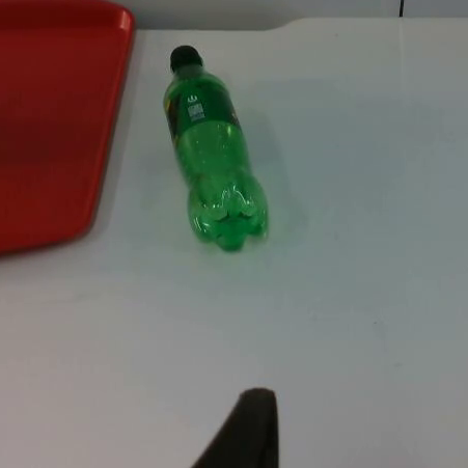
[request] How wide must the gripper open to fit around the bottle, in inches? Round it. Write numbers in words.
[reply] Two inches.
